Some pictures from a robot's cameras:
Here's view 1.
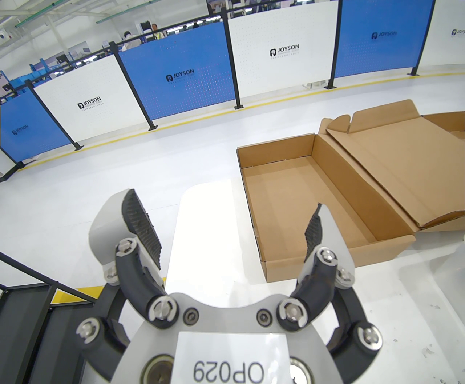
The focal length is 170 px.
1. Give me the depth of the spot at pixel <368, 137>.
42.0cm
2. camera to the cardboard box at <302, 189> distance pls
40.0cm
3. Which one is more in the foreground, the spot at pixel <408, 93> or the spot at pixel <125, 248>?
the spot at pixel <125, 248>
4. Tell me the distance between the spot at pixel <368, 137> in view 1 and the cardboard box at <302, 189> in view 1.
22.5cm
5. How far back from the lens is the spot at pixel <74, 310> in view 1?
81.6cm
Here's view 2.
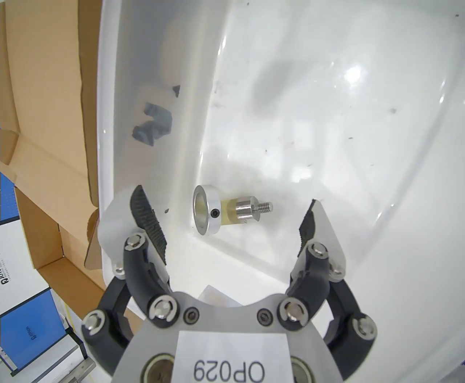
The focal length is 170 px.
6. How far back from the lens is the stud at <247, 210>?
14.8cm
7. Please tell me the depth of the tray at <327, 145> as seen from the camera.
13.4cm
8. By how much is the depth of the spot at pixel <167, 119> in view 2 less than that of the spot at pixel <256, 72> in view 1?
230.2cm
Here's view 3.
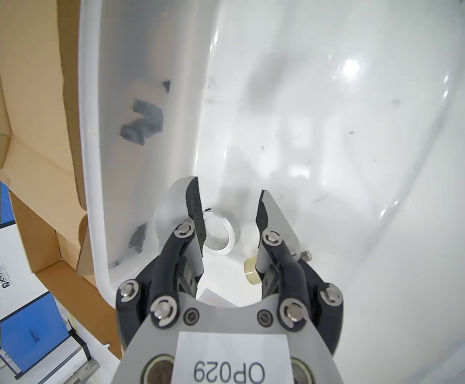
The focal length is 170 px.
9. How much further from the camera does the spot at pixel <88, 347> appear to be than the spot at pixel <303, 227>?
263.9cm
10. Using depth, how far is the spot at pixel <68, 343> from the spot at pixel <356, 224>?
471.6cm
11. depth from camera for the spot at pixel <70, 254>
36.7cm
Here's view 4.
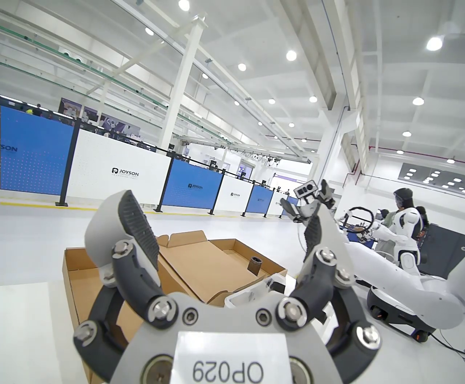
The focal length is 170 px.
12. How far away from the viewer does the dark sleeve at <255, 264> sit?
72.6cm
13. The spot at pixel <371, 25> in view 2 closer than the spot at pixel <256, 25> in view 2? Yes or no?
yes
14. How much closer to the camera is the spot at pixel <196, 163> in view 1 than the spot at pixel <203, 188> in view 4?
210.7cm
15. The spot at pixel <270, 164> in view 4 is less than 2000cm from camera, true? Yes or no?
yes
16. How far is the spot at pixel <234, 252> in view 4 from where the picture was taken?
93.8cm
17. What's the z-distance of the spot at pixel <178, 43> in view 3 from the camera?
12.0cm
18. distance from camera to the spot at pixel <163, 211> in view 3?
10.4cm
